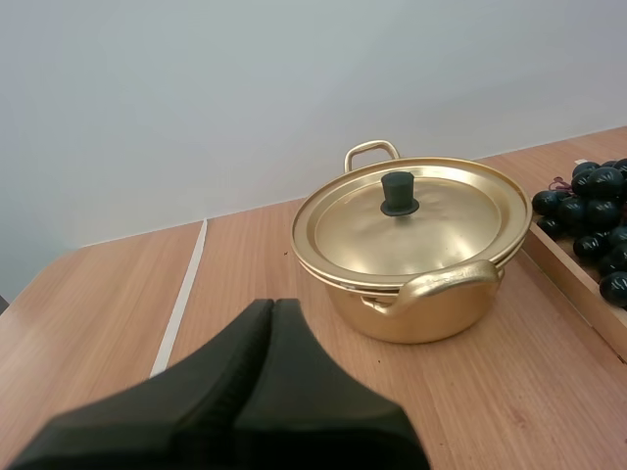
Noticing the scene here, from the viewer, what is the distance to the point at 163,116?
1.419 ft

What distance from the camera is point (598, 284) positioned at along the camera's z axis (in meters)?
0.26

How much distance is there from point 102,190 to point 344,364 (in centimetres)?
38.4

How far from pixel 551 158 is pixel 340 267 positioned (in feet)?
1.23

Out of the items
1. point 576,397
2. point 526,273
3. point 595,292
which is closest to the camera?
point 576,397

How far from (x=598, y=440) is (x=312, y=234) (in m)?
0.21

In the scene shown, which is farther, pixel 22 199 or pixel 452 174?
pixel 22 199

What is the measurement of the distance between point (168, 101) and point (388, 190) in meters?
0.29

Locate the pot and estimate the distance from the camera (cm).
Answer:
[416,255], 24.2 cm

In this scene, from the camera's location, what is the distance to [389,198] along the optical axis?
10.92 inches

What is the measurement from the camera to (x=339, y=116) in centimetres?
44.8

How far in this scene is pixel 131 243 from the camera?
49.9 centimetres

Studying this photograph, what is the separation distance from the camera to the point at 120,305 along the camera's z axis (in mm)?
389

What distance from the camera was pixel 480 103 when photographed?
0.45 m

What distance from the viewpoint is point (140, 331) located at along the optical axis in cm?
34.7

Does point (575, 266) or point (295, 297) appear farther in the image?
point (295, 297)

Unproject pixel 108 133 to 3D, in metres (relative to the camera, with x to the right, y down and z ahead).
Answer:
(-0.246, -0.116, 0.438)

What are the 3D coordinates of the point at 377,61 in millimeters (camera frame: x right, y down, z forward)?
(63, -191, 419)
